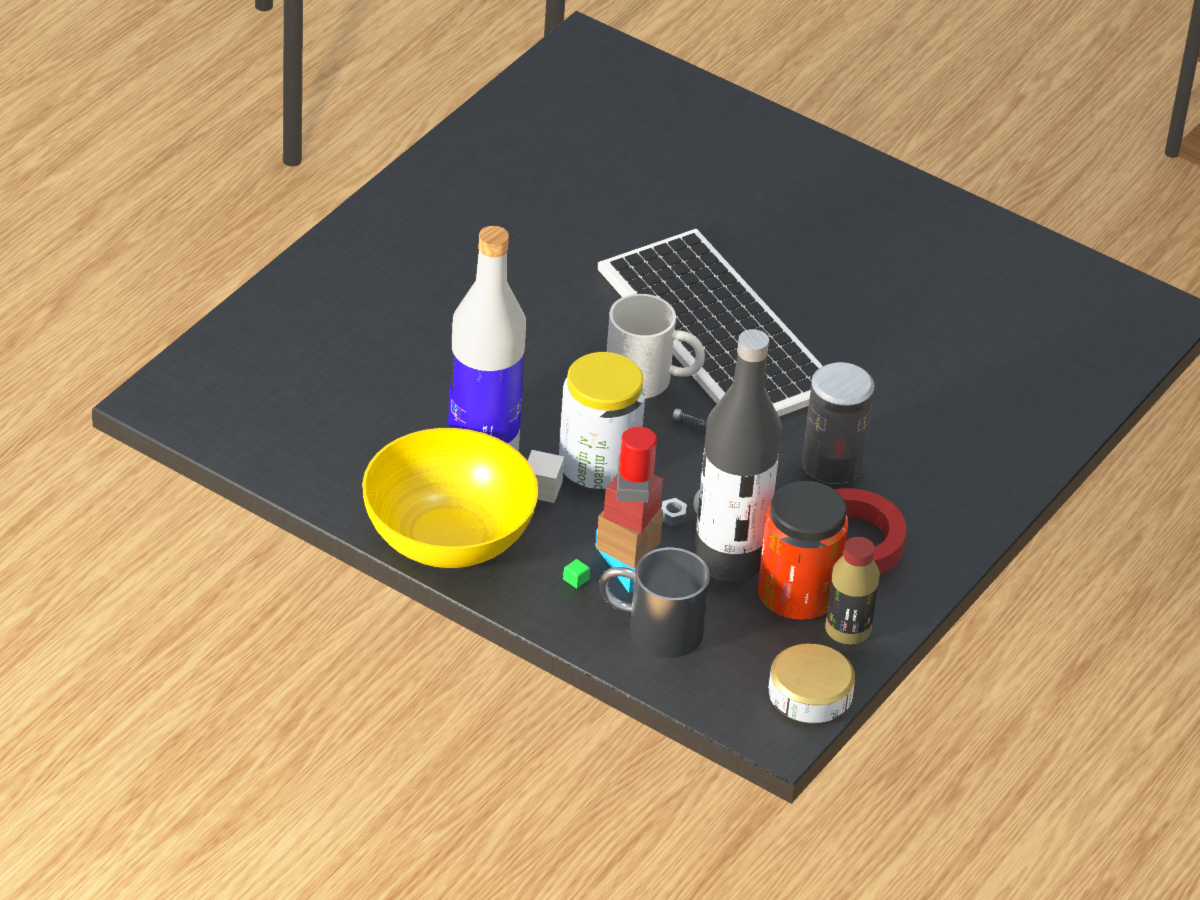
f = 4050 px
The distance between the lens and the jar at pixel (801, 548) is four hundred nine centimetres.
The mug at pixel (664, 601) sits four hundred six centimetres from the camera.
The camera depth at the bottle at pixel (853, 593) is four hundred nine centimetres.
Measured point to point, the point at (780, 683) and the point at (826, 401) are thirty-five centimetres apart.
